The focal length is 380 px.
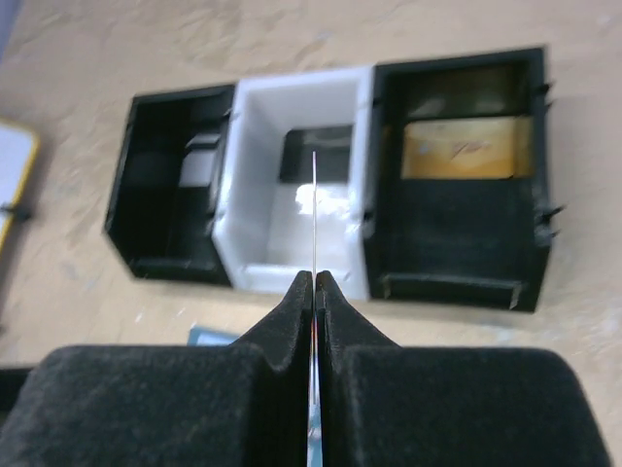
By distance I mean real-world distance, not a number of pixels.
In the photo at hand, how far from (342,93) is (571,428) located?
32.3cm

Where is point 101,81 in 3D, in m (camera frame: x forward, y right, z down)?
(0.516, -0.295, -0.215)

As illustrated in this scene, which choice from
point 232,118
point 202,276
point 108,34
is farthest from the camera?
point 108,34

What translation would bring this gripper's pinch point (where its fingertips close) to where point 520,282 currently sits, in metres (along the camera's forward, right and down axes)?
(0.109, 0.140, 0.014)

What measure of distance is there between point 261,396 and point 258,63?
45.4 cm

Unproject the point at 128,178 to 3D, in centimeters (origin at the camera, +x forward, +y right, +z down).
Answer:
(36.2, -18.0, -5.7)

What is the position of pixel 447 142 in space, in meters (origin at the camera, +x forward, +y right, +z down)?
(0.341, 0.117, -0.086)

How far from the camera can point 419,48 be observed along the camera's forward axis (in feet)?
1.221

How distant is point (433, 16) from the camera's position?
37.5 centimetres

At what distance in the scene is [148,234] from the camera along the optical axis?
38.7 centimetres

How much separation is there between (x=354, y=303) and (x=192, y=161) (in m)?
0.242

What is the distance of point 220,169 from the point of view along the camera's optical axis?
0.320 meters

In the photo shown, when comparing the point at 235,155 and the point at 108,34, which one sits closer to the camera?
the point at 235,155

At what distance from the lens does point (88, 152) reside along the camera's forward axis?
493 millimetres

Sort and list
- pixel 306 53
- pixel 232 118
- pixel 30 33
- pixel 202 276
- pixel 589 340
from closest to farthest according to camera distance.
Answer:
pixel 589 340, pixel 232 118, pixel 202 276, pixel 306 53, pixel 30 33

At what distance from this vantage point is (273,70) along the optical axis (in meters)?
0.424

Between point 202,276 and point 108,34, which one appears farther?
point 108,34

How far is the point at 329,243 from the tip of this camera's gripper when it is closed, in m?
0.207

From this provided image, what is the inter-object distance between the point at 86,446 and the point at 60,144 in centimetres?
60.6

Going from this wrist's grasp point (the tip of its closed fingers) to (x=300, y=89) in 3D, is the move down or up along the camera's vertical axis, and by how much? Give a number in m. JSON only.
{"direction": "up", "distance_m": 0.142}

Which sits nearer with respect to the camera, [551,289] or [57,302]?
[551,289]

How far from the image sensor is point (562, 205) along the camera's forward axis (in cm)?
30.1

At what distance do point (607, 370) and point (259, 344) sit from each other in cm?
29.9

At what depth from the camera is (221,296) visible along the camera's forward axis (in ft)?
1.257

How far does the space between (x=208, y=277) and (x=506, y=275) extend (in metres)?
0.254

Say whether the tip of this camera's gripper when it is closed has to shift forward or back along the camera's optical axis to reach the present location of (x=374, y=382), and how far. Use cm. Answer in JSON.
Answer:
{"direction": "back", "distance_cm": 11.7}

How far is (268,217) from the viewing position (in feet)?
1.231
